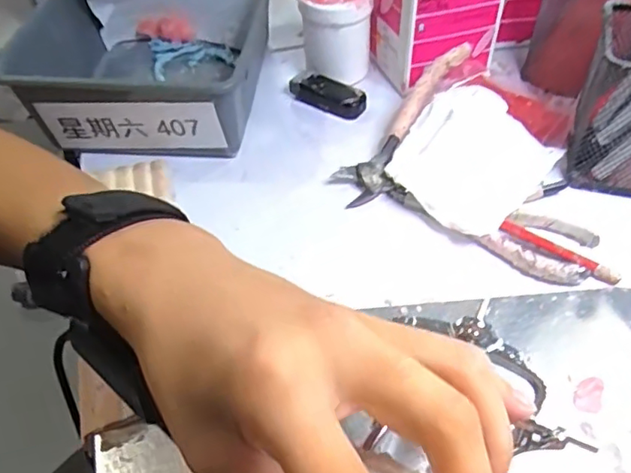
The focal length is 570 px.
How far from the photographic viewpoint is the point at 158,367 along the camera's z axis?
7.89 inches

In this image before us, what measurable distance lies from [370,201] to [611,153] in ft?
0.527

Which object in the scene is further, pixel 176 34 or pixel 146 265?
pixel 176 34

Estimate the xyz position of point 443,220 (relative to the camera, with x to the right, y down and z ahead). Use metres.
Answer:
(0.081, -0.010, 0.356)

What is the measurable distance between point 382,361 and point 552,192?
26.0 centimetres

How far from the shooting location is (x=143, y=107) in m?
0.388

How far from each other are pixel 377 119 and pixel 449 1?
0.097 metres

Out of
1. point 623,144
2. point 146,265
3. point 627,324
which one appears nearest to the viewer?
point 146,265

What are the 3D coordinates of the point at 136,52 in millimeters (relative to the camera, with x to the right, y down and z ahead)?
(-150, -155, 522)

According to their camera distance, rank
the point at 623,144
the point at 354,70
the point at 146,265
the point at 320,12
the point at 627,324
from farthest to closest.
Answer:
the point at 354,70, the point at 320,12, the point at 623,144, the point at 627,324, the point at 146,265

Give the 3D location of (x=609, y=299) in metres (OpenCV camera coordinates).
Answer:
(0.173, 0.037, 0.321)

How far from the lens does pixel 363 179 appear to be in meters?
0.389

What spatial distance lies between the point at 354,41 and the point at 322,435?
0.355 m

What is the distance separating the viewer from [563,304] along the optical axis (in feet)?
1.048

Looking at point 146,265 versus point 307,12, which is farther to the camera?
point 307,12

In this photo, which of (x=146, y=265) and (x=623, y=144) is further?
(x=623, y=144)

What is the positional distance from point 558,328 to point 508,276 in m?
0.044

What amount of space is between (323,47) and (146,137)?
0.146 meters

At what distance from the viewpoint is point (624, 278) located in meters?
0.330

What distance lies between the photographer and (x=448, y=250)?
0.357m

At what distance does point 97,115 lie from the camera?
397 millimetres

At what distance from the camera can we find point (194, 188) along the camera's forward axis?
404 mm

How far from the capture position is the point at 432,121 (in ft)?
1.270
